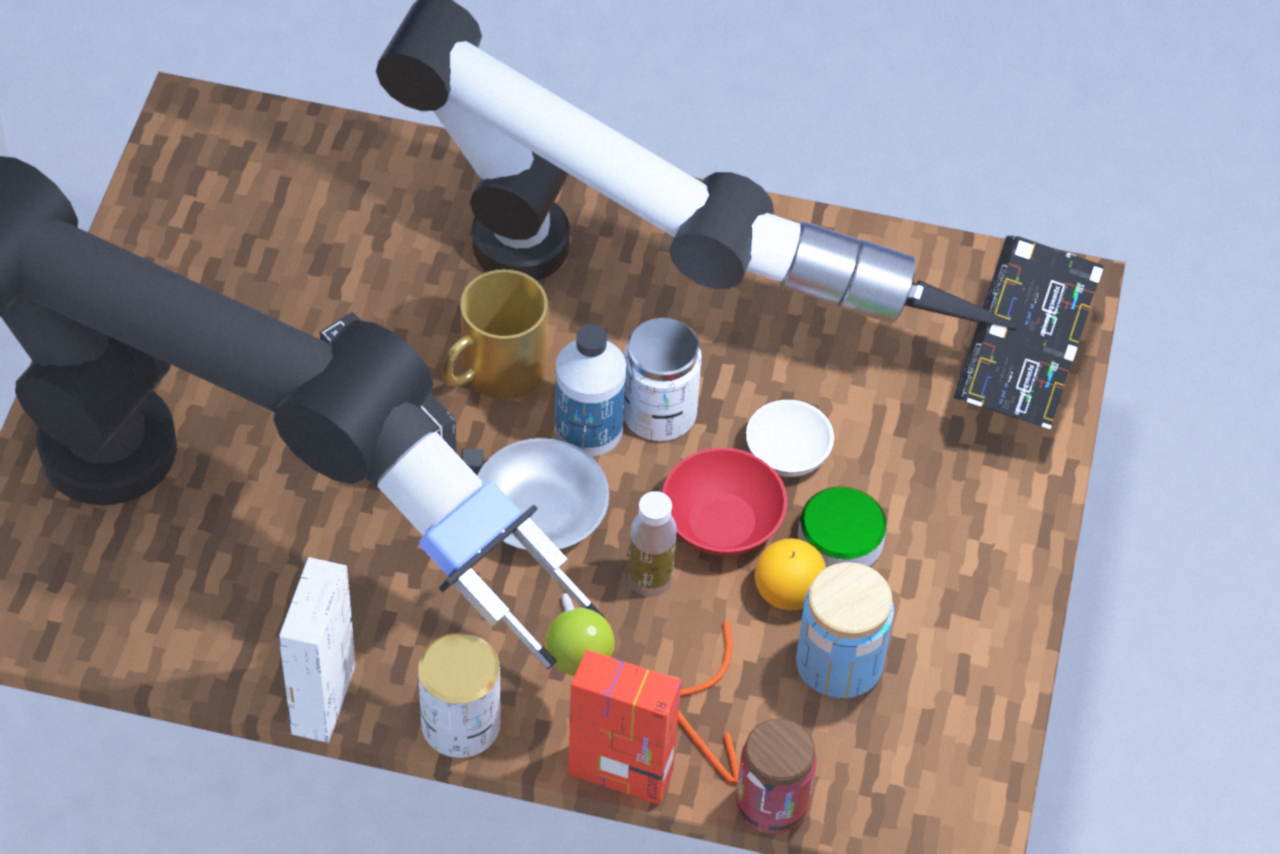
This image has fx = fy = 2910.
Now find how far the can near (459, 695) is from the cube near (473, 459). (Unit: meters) That's roughly 0.33 metres.
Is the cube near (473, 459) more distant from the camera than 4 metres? no
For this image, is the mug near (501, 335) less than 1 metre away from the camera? no
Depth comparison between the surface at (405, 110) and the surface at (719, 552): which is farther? The surface at (405, 110) is the more distant one.
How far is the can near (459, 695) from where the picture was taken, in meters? Maybe 2.63 metres.
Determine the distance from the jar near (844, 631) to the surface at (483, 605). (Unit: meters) Best guess: 0.33 metres.
